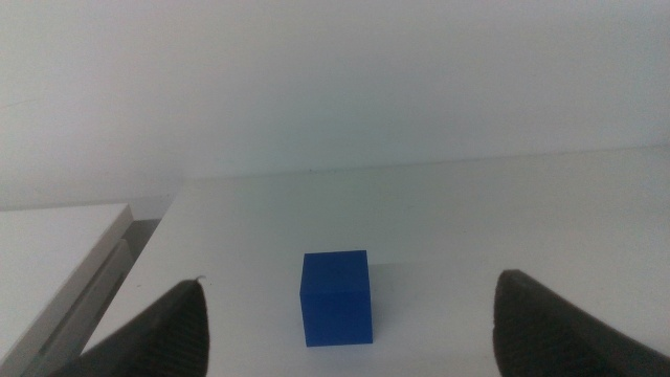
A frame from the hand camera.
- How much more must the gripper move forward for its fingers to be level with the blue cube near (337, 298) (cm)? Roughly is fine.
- The blue cube near (337, 298): 19 cm.
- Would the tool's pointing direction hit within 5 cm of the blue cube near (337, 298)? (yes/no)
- No
